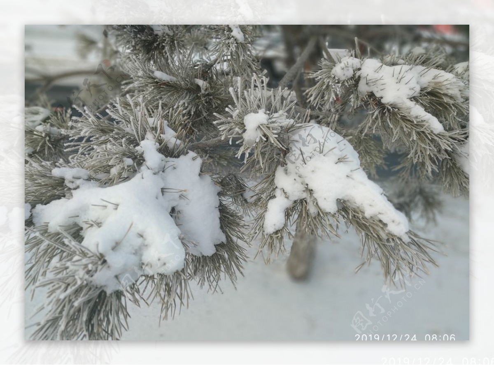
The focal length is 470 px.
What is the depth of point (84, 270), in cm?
55.4
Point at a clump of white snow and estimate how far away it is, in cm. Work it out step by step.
Location: (140, 216)
Edge pixels: (35, 224), (217, 206)
Size in the image = √((217 - 35)² + (224 - 206)²) = 183 px
Actual size ≈ 23.4 cm
Depth = focal length · actual size / size in the image = 470 · 23.4 / 183 = 60.1 cm
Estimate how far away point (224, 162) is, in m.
0.82
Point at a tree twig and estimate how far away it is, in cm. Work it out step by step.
Location: (297, 64)
Edge pixels: (281, 88), (316, 38)
Size in the image = √((316 - 281)² + (88 - 38)²) = 61 px
Actual size ≈ 11.3 cm
Depth = focal length · actual size / size in the image = 470 · 11.3 / 61 = 87.1 cm
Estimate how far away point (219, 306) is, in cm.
99.8
